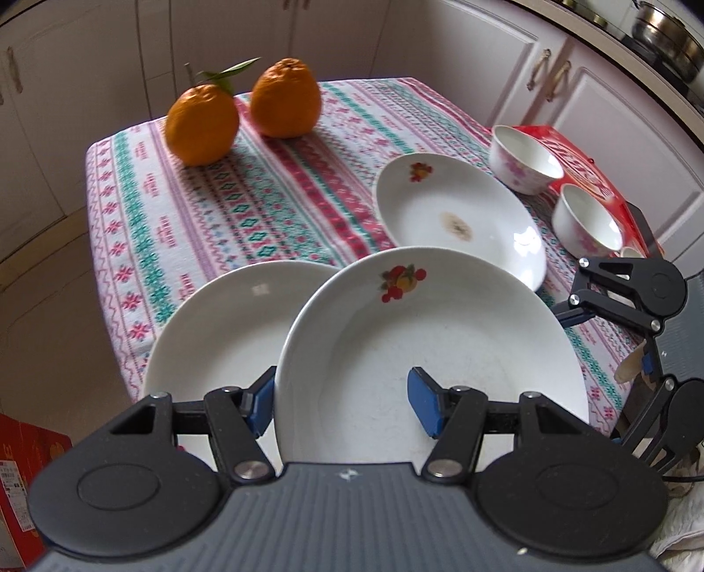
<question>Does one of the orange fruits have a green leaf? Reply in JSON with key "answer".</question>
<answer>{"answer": "yes"}</answer>
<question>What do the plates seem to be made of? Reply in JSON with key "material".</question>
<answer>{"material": "ceramic"}</answer>
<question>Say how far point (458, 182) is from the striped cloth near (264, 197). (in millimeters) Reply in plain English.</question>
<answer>Roughly 206 mm.</answer>
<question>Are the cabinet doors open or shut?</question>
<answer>The cabinet doors are shut.</answer>
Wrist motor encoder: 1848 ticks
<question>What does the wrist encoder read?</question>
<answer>1848 ticks</answer>
